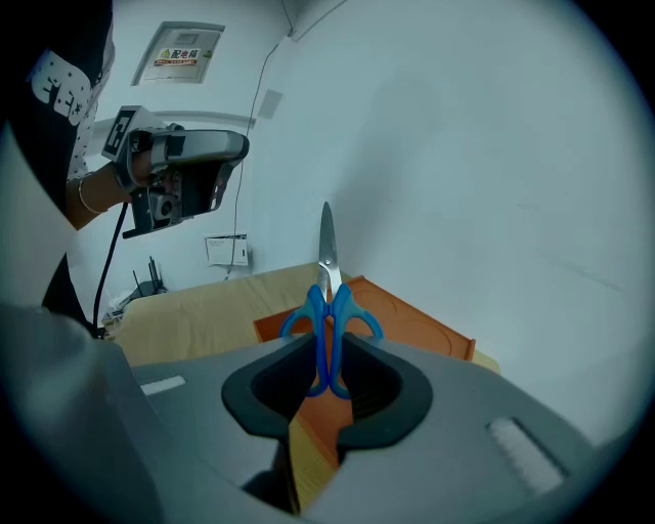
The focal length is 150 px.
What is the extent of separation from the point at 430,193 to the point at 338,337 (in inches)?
12.89

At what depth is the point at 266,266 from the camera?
101.0cm

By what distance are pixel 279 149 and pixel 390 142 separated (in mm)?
659

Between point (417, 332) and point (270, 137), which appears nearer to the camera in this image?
point (417, 332)

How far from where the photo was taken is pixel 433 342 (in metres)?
0.185

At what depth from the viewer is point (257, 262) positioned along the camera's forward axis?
1118 mm

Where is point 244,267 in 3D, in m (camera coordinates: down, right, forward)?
(0.077, -0.672, 1.143)

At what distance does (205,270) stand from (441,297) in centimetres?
136.0

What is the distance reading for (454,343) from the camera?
0.577 ft

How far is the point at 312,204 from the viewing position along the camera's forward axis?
570 millimetres

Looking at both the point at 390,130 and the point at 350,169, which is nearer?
the point at 390,130

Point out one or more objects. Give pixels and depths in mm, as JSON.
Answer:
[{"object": "container", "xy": [416, 325], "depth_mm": 216}, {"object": "scissors", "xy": [329, 307], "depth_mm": 105}]

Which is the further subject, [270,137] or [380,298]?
[270,137]

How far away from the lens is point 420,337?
196 mm

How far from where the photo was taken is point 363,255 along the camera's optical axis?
1.405 ft

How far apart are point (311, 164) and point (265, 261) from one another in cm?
70.8

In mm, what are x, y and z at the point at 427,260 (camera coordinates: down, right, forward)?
(5, 213, 299)

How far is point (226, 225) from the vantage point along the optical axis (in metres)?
0.962
